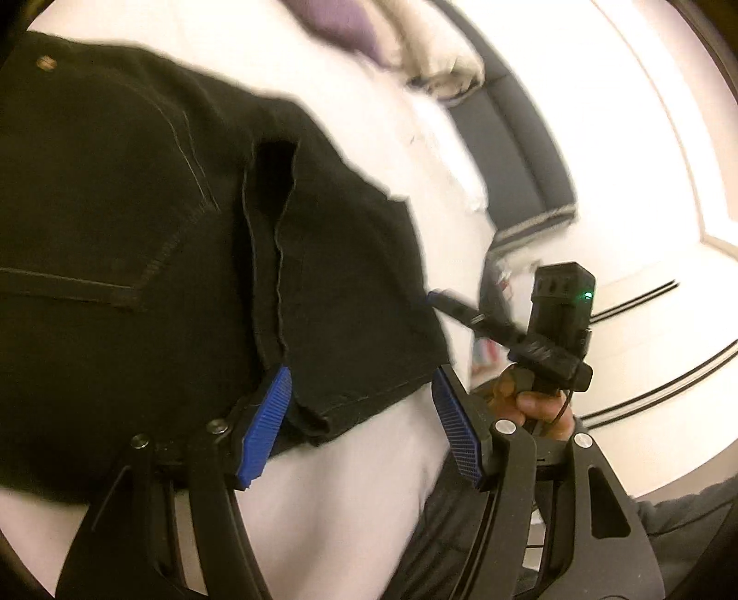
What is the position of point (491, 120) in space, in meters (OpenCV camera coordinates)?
(0.876, -1.210, 1.494)

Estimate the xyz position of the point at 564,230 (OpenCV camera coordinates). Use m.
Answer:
(1.483, -0.499, 1.642)

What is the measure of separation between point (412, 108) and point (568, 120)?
1.318 metres

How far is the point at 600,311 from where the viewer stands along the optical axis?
4.574ft

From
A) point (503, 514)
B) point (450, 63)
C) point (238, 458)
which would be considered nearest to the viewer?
point (503, 514)

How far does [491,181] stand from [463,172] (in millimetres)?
410

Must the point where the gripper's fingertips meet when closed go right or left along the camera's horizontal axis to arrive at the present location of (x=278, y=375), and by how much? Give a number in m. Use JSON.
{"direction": "left", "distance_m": 0.034}

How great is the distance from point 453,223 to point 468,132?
1264 mm

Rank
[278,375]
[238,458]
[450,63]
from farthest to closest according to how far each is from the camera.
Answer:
[450,63] → [278,375] → [238,458]

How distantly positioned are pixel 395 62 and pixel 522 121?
3.182 feet

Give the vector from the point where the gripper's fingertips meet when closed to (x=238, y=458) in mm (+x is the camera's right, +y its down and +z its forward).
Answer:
(-33, 8, -68)

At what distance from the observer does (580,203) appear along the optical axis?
150.2 centimetres

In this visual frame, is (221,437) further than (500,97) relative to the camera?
No

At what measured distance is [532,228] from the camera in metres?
1.681

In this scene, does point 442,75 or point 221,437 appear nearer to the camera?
point 221,437

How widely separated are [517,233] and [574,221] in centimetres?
49.7

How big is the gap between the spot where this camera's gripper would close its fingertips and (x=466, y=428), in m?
0.063

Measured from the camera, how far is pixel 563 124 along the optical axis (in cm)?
134.1

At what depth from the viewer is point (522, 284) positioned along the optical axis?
195.2 centimetres

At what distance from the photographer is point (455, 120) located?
1549mm

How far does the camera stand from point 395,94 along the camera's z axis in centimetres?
87.7

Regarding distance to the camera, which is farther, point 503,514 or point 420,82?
point 420,82

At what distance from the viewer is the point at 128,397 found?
0.263 ft

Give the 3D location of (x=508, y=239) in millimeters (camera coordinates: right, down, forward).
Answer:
(1026, -416, 1769)

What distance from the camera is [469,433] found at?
75 millimetres

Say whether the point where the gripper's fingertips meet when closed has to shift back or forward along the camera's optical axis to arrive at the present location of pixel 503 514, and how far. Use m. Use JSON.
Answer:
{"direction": "back", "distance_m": 0.088}

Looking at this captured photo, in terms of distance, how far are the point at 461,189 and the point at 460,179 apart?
7.1 cm
